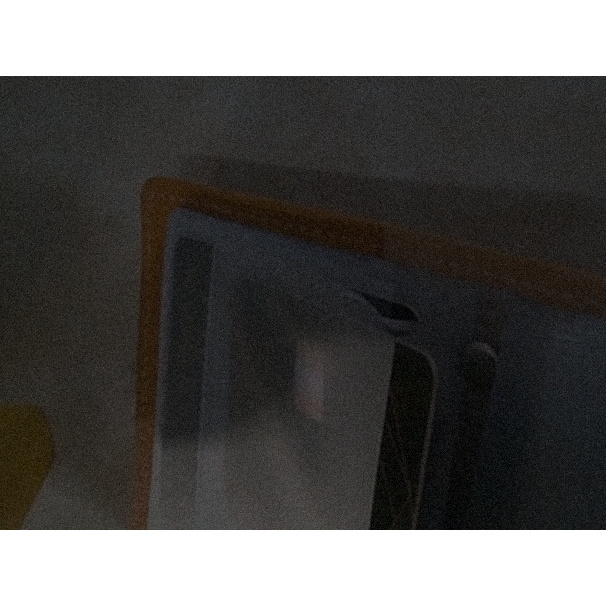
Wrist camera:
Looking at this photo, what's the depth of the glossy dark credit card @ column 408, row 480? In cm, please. 9.7 centimetres
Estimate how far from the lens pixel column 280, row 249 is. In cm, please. 12.8 centimetres
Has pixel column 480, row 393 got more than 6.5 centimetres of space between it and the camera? Yep
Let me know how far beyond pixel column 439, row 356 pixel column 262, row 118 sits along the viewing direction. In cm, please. 2.6 centimetres
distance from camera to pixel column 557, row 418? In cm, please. 9.8 centimetres
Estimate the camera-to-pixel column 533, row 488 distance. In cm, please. 10.0 centimetres
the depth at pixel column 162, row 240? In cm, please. 15.3 centimetres
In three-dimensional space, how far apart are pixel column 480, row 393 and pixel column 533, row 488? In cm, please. 1.7 centimetres
